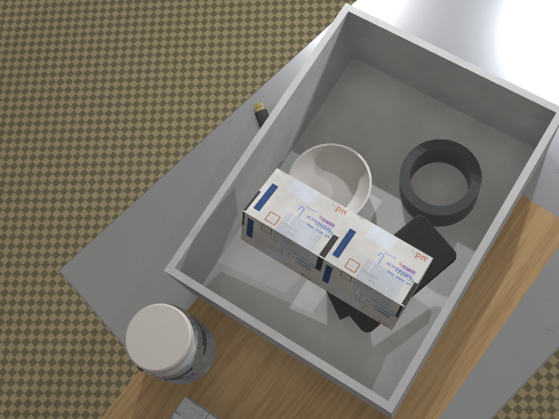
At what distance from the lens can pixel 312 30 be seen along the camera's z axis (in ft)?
6.628

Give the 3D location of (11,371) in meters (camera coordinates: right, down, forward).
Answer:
(-0.629, 0.380, 1.851)

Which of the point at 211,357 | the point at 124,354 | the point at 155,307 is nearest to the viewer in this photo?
the point at 155,307

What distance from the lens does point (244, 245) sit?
1012mm

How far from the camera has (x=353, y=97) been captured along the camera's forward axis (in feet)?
3.463

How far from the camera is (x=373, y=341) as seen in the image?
3.117 ft

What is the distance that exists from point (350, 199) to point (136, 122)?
1122mm

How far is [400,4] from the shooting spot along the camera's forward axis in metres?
1.094

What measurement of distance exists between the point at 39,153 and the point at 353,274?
4.546 feet

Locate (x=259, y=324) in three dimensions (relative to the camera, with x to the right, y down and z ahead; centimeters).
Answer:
(-2.1, 12.7, 85.8)

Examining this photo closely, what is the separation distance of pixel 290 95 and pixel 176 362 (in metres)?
0.342

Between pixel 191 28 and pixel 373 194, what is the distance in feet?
3.980

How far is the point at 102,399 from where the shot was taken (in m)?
1.799

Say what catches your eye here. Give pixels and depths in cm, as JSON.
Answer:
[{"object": "box", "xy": [333, 248], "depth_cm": 85.7}, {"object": "jar", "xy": [170, 344], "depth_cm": 86.9}, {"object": "bowl", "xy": [335, 174], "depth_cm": 102.1}]

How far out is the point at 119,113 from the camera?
2.024m

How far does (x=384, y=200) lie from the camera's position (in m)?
1.004

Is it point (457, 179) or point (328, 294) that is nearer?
point (328, 294)

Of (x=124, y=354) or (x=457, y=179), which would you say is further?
(x=124, y=354)
